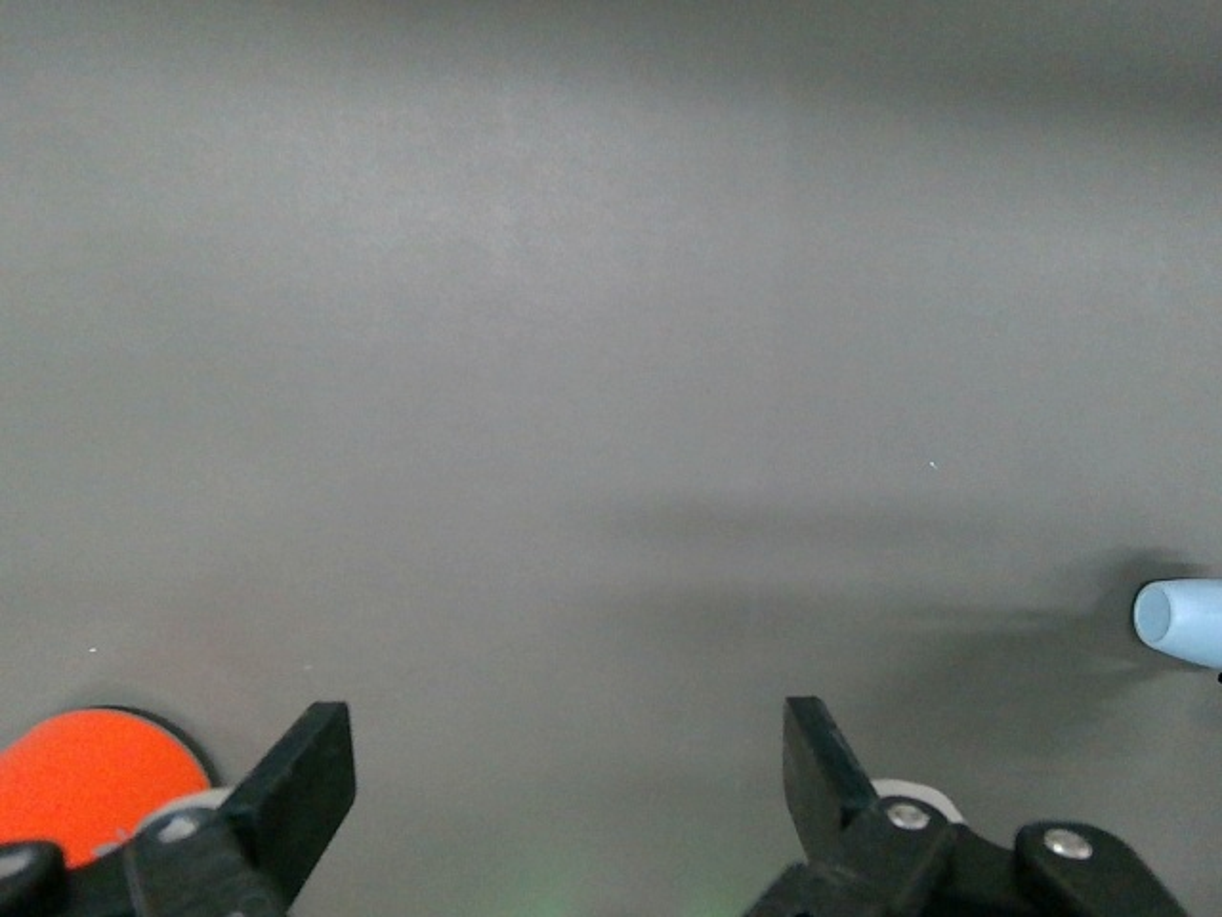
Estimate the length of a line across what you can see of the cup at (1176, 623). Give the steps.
Real size ≈ 6.2 cm
Edge pixels: (1176, 579), (1176, 658)
Size in pixels = 658 - 579 = 79 px
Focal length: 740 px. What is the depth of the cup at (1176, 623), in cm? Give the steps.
Depth = focal length · real size / size in pixels = 740 · 6.2 / 79 = 58.1 cm
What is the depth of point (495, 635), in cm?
62.7
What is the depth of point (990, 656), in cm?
62.5
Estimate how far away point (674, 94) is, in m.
0.539
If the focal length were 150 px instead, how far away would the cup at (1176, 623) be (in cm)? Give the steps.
Depth = focal length · real size / size in pixels = 150 · 6.2 / 79 = 11.8 cm
